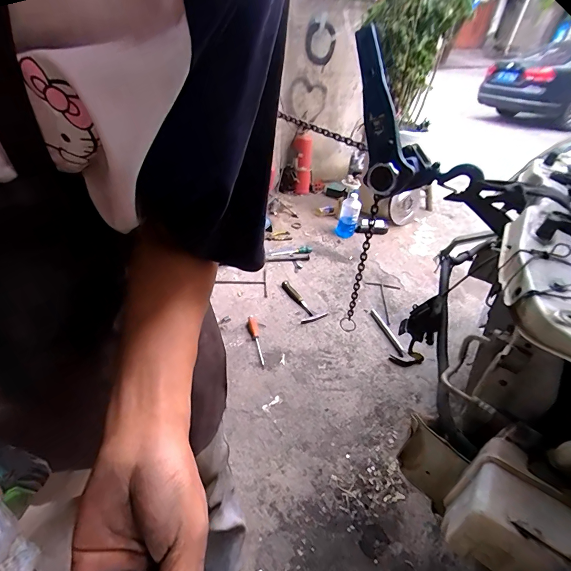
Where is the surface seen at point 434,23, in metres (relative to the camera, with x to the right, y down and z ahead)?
(0.695, -1.220, 1.600)

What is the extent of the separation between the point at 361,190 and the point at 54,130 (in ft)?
7.880

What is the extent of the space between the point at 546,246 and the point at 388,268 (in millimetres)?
1701

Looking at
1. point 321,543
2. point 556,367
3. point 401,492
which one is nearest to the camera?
point 556,367

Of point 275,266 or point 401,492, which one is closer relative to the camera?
point 401,492

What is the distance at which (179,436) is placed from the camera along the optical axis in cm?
23.6

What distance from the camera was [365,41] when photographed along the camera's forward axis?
648 mm

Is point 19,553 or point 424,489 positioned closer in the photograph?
point 19,553

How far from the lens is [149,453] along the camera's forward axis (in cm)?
22.1

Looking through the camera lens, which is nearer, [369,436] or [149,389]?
[149,389]

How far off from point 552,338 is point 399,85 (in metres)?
2.036

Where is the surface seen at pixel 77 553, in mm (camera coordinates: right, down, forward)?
(-125, 161, 207)

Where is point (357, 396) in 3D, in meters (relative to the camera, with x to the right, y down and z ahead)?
(0.272, 0.419, 1.297)

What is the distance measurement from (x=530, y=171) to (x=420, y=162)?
0.939 feet

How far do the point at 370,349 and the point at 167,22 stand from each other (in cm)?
147.5

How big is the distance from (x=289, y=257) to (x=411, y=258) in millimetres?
862

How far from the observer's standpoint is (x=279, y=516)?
95.0 centimetres

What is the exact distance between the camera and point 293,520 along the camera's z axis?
0.943m

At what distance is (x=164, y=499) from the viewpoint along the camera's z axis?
20.6 centimetres

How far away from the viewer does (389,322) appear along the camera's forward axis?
65.11 inches

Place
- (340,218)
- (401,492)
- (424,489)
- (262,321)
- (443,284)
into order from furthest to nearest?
1. (340,218)
2. (262,321)
3. (401,492)
4. (443,284)
5. (424,489)

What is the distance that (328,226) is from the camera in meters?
2.600

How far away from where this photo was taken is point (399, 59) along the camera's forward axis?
171.6cm
